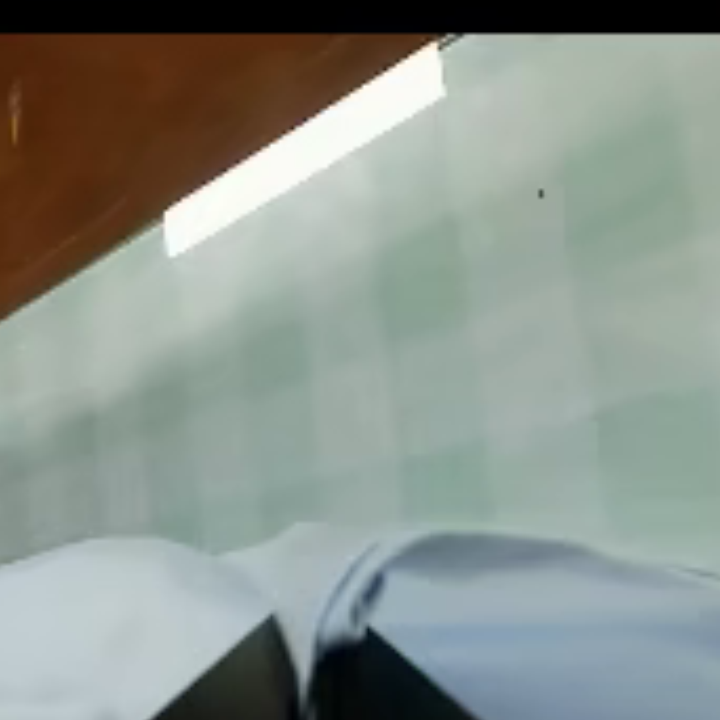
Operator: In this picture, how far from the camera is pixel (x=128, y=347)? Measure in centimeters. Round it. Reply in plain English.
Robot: The camera is 46 cm from pixel (x=128, y=347).
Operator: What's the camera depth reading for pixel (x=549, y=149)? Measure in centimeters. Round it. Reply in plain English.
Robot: The camera is 30 cm from pixel (x=549, y=149).
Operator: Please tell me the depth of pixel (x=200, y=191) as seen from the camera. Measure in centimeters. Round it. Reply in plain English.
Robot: The camera is 42 cm from pixel (x=200, y=191).
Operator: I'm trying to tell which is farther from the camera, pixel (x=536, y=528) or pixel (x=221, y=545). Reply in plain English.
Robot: The farther one is pixel (x=221, y=545).
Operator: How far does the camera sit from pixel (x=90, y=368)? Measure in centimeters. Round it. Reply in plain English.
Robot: I'd estimate 48 cm.
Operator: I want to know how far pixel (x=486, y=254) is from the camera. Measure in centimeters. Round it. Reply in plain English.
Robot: About 32 cm from the camera.
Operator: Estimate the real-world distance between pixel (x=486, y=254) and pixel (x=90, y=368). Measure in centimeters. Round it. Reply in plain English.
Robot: About 24 cm, straight-line.
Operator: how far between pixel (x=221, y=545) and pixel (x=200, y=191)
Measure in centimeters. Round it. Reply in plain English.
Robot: approx 15 cm
